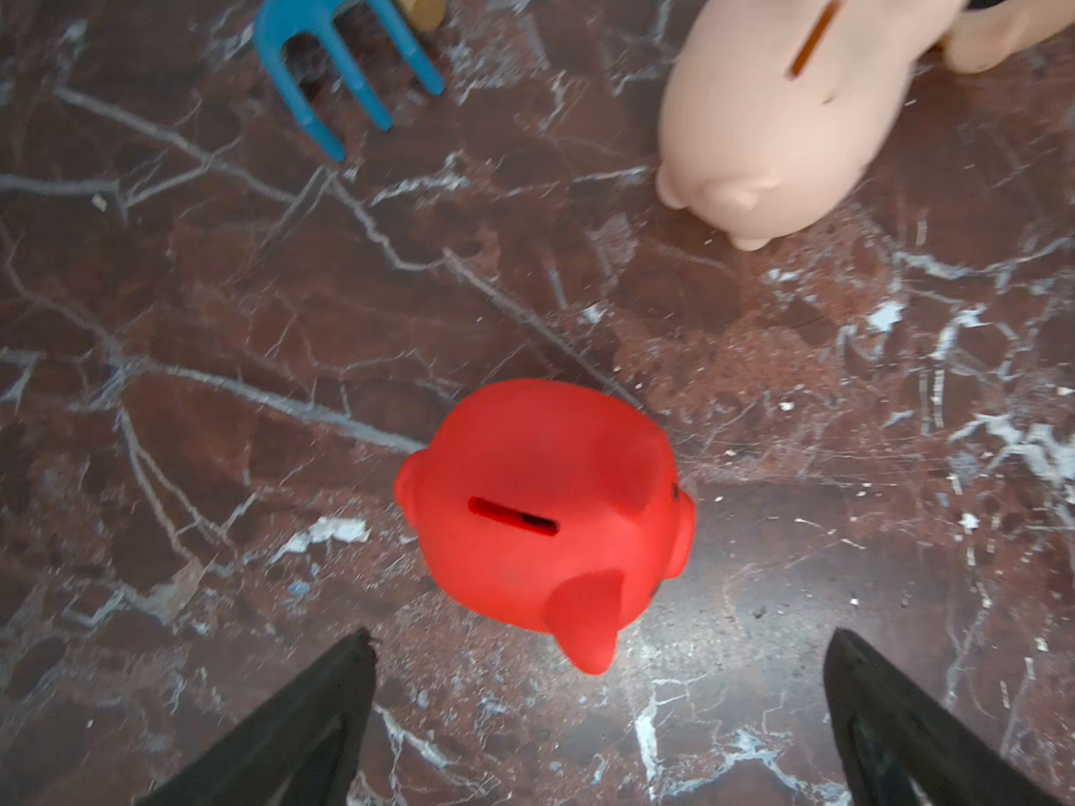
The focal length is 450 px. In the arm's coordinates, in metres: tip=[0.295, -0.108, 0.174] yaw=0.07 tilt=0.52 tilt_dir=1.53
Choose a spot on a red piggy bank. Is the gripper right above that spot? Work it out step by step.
Red piggy bank: pixel (551, 513)
Going straight down, the gripper lands at: (585, 567)
Offset right in the image ≈ -0.011 m
Offset up in the image ≈ 0.018 m
Image right, in the arm's axes = (cos(yaw), sin(yaw)) = (cos(0.07), sin(0.07)) = (0.998, 0.070)
Image up, in the arm's axes = (-sin(yaw), cos(yaw)) = (-0.070, 0.998)
Move = offset right × image right + offset up × image up = -0.011 × (0.998, 0.070) + 0.018 × (-0.070, 0.998) = (-0.012, 0.017) m
Target = tip + move = (0.295, -0.108) + (-0.012, 0.017) = (0.283, -0.091) m
Distance to move = √((-0.012)² + 0.017²) = 0.021 m
Lined up (within 0.02 m)? 0.021 ≥ 0.02, so no
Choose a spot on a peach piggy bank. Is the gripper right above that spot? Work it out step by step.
Peach piggy bank: pixel (793, 74)
Going straight down, the gripper lands at: (585, 567)
Offset right in the image ≈ 0.077 m
Offset up in the image ≈ 0.167 m
Image right, in the arm's axes = (cos(yaw), sin(yaw)) = (cos(0.07), sin(0.07)) = (0.998, 0.070)
Image up, in the arm's axes = (-sin(yaw), cos(yaw)) = (-0.070, 0.998)
Move = offset right × image right + offset up × image up = 0.077 × (0.998, 0.070) + 0.167 × (-0.070, 0.998) = (0.065, 0.172) m
Target = tip + move = (0.295, -0.108) + (0.065, 0.172) = (0.360, 0.064) m
Distance to move = √(0.065² + 0.172²) = 0.184 m
Lined up (within 0.02 m)? 0.184 ≥ 0.02, so no
